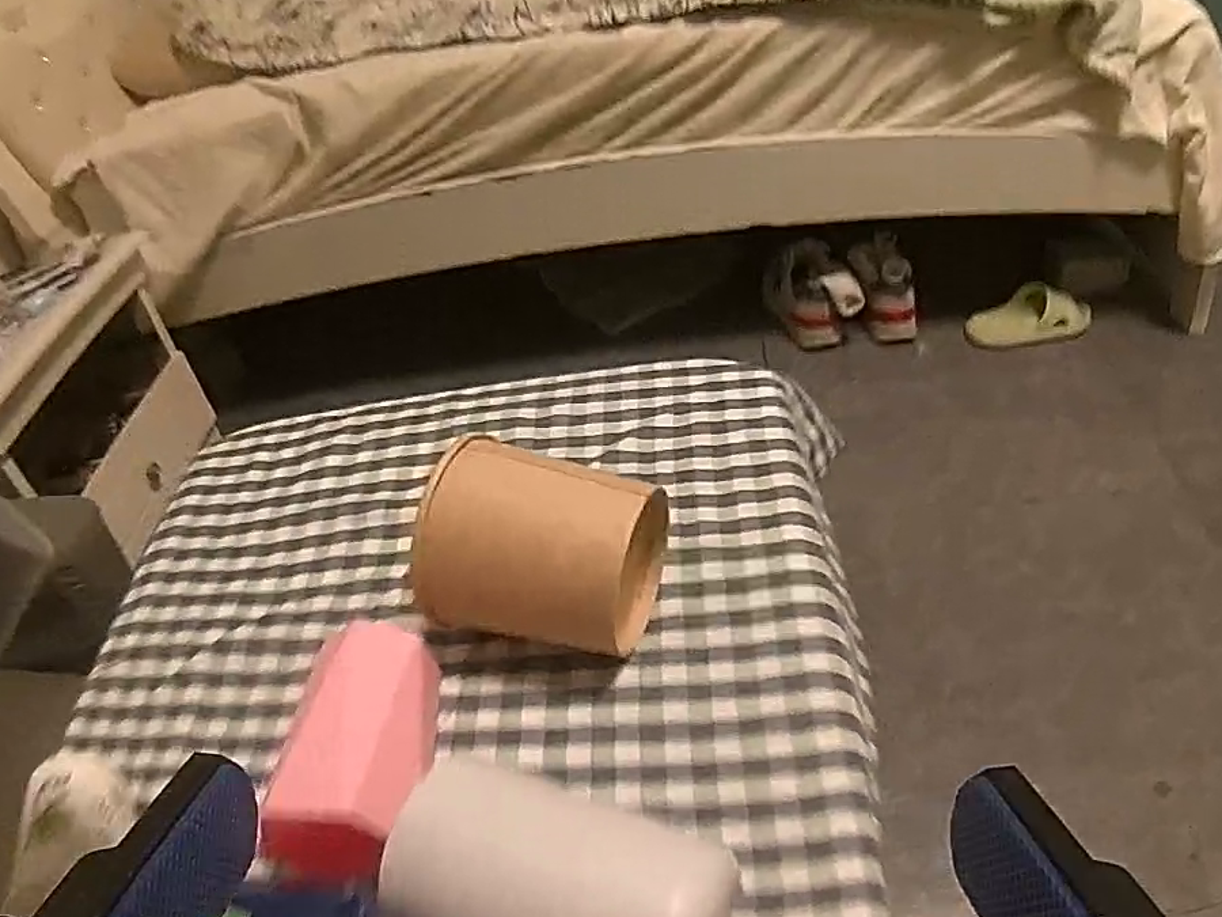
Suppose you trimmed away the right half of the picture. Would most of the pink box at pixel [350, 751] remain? yes
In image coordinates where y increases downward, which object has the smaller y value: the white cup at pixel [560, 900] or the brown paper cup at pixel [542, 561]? the brown paper cup
